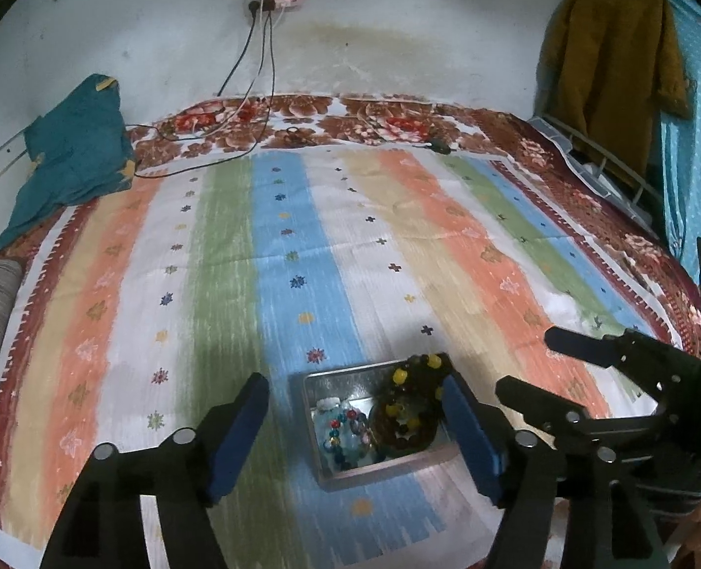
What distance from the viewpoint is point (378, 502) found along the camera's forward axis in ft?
0.716

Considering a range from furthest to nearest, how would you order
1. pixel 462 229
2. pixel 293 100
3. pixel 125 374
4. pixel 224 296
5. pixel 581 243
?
pixel 293 100 > pixel 581 243 > pixel 462 229 > pixel 224 296 > pixel 125 374

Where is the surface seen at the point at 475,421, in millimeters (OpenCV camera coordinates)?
(40, 43, 83)

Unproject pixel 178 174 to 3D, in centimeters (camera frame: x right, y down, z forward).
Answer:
(-41.0, -26.7, 60.7)

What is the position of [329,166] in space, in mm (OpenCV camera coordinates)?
(-50, -277, 671)

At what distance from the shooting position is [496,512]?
0.616 feet

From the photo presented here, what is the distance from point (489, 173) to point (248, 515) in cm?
94.1

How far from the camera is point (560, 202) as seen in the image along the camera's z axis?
0.762 m

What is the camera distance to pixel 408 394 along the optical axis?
286mm

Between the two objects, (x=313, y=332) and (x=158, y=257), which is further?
(x=158, y=257)

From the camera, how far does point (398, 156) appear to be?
0.752 m

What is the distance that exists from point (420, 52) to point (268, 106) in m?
0.586

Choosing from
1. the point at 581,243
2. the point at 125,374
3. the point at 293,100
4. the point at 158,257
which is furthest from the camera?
the point at 293,100

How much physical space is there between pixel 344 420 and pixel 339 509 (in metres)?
0.090

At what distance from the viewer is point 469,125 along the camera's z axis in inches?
37.28

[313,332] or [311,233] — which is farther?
[311,233]

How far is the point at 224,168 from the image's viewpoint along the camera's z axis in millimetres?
634

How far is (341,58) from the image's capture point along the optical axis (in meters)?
0.824

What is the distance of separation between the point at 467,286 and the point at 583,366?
228 mm

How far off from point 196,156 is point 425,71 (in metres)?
0.858

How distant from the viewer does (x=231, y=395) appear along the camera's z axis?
28.3cm

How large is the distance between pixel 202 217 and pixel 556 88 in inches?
57.12

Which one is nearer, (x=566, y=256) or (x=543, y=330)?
(x=543, y=330)
